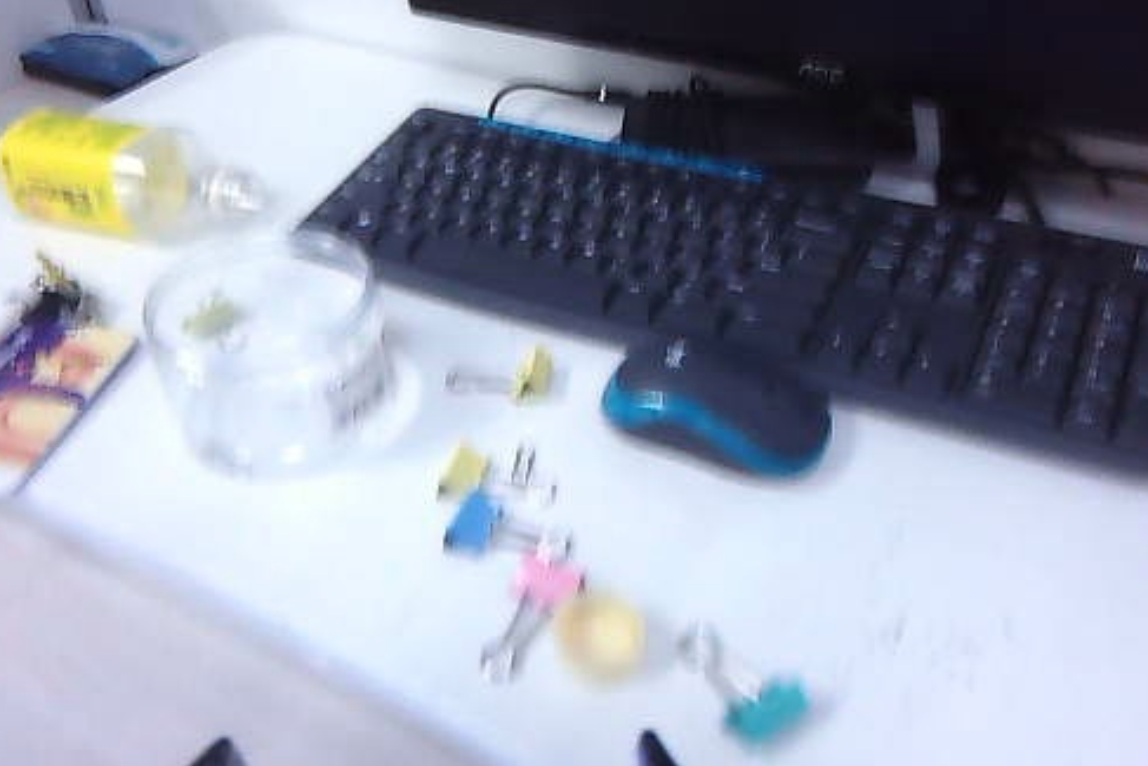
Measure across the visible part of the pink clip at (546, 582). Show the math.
Physical span ≈ 2.4 cm
Edge pixels: (516, 572), (577, 593)
Span in the image = sqrt((577 - 516)^2 + (593 - 572)^2) = 65 px
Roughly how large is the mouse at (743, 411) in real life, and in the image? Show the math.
Physical span ≈ 9.2 cm
Edge pixels: (617, 367), (826, 441)
Span in the image = sqrt((826 - 617)^2 + (441 - 367)^2) = 222 px
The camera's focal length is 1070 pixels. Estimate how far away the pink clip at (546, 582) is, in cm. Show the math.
Distance = focal length * physical span / span in the image = 1070 * 2.4 / 65 = 39.5 cm
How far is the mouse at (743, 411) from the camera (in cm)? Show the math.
Distance = focal length * physical span / span in the image = 1070 * 9.2 / 222 = 44.3 cm
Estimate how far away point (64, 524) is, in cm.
46.5
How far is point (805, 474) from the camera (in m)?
0.444
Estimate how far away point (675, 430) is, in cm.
44.4
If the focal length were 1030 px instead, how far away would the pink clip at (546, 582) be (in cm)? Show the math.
Distance = focal length * physical span / span in the image = 1030 * 2.4 / 65 = 38.0 cm
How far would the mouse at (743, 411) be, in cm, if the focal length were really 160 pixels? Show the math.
Distance = focal length * physical span / span in the image = 160 * 9.2 / 222 = 6.6 cm
